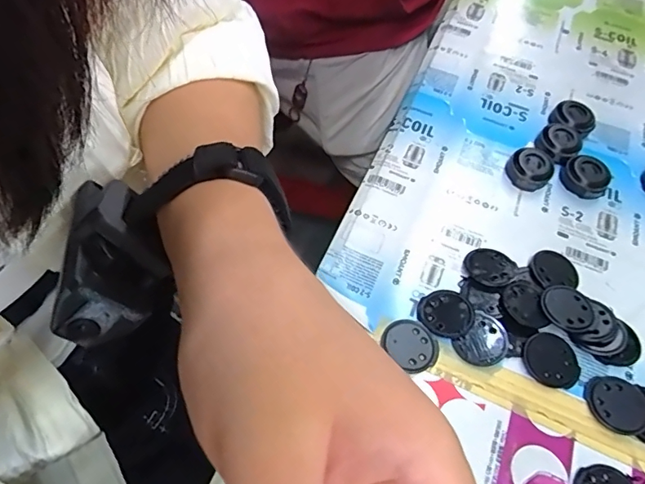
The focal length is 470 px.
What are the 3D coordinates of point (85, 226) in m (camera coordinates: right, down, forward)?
(-0.085, -0.006, 0.166)

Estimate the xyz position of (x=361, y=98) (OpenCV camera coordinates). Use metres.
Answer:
(0.055, -0.208, 0.688)

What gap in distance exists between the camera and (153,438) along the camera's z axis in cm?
33.4

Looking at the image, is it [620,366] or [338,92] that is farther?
[338,92]

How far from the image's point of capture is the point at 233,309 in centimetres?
11.0

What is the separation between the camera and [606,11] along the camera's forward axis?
454 millimetres

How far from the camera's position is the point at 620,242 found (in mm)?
316

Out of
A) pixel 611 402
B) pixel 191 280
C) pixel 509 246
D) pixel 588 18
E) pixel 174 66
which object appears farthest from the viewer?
pixel 588 18

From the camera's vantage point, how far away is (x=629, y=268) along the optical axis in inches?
11.99

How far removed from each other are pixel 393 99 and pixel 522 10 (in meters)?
0.25

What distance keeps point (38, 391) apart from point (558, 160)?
0.36 m

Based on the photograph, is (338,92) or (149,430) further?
(338,92)

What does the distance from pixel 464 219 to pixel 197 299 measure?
0.777ft

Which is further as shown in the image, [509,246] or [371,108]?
[371,108]

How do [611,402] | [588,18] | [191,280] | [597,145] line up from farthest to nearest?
[588,18], [597,145], [611,402], [191,280]

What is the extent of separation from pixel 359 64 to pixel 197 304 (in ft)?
2.07

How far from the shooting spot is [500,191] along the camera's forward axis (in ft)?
1.08

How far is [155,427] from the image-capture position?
336 millimetres

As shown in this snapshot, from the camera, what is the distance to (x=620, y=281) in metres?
0.30

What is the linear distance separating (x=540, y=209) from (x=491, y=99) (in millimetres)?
104

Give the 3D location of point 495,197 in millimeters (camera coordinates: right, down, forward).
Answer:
(117, -30, 327)

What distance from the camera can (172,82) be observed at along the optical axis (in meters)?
0.23

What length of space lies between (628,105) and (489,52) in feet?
0.38
